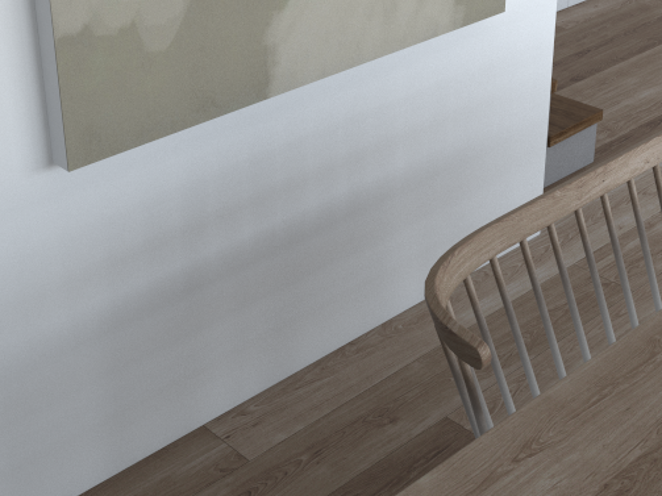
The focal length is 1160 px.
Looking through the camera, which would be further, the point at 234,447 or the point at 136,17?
the point at 234,447

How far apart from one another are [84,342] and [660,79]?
296 centimetres

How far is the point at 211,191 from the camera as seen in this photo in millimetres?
2537

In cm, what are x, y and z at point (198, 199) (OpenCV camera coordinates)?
(-29, -11, 252)

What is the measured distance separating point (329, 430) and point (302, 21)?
96cm

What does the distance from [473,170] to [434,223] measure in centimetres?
18

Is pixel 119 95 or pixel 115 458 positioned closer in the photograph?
pixel 119 95

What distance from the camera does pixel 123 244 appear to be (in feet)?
7.93

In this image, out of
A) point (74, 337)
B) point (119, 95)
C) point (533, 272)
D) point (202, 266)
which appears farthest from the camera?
point (202, 266)

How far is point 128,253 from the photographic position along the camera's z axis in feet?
7.99

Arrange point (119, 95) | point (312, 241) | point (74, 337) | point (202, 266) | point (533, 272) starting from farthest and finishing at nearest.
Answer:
1. point (312, 241)
2. point (202, 266)
3. point (74, 337)
4. point (119, 95)
5. point (533, 272)

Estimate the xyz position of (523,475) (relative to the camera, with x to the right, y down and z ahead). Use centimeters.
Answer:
(24, 29, 153)

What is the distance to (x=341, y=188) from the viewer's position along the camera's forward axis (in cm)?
284

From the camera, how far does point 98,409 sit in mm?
2545

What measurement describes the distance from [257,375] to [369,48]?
0.84 meters

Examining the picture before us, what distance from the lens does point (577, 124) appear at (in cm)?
381

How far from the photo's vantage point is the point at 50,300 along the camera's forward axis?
2339mm

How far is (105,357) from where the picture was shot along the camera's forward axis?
250 cm

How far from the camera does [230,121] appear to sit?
250cm

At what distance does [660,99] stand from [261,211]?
2.31 meters

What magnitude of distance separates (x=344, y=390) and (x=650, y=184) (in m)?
1.47

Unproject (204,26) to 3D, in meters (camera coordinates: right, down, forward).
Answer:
(-0.25, -0.44, 2.27)

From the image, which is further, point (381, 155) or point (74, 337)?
point (381, 155)
